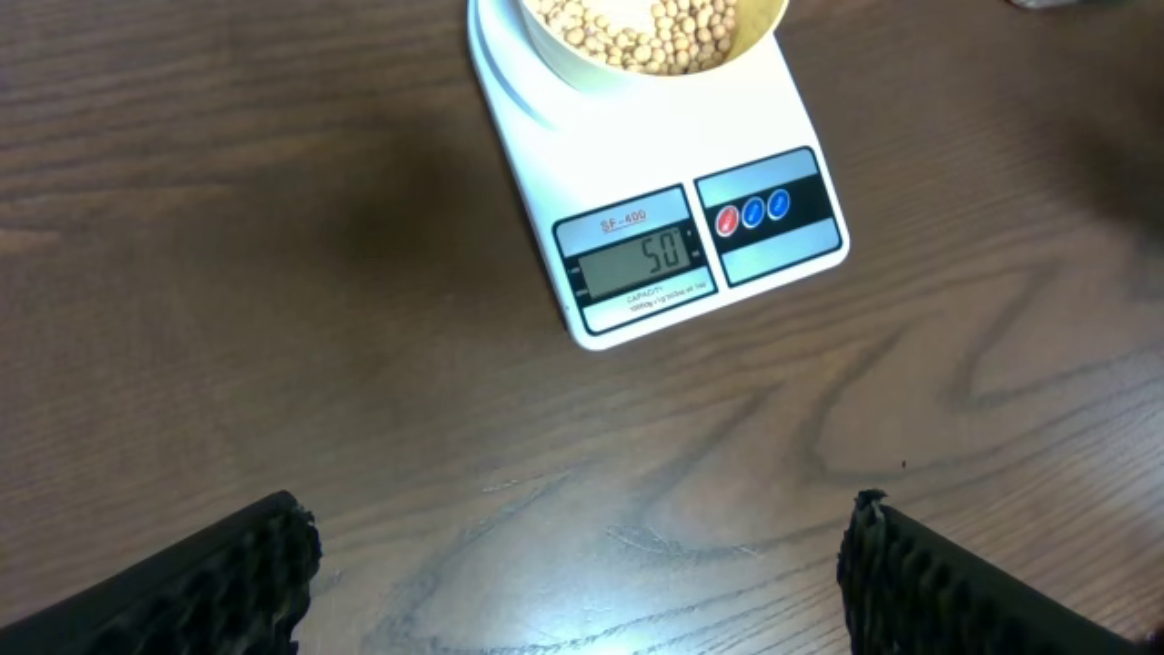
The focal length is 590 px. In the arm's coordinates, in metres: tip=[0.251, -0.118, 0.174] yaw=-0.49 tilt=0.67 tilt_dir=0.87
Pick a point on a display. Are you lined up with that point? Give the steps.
Display: pixel (635, 259)
Where the gripper would land if lowered straight down: (520, 477)
Offset right in the picture ≈ 0.050 m
Offset up in the picture ≈ 0.100 m
Picture right, in the arm's axes = (cos(yaw), sin(yaw)) = (cos(-0.49), sin(-0.49)) = (0.882, -0.471)
Picture up, in the arm's axes = (-sin(yaw), cos(yaw)) = (0.471, 0.882)
Move = offset right * picture right + offset up * picture up = 0.050 * (0.882, -0.471) + 0.100 * (0.471, 0.882) = (0.091, 0.065) m
Goal = tip + move = (0.251, -0.118) + (0.091, 0.065) = (0.342, -0.053) m
Distance to move = sqrt(0.091^2 + 0.065^2) = 0.112 m
Lined up (within 0.02 m)? 0.112 >= 0.02, so no
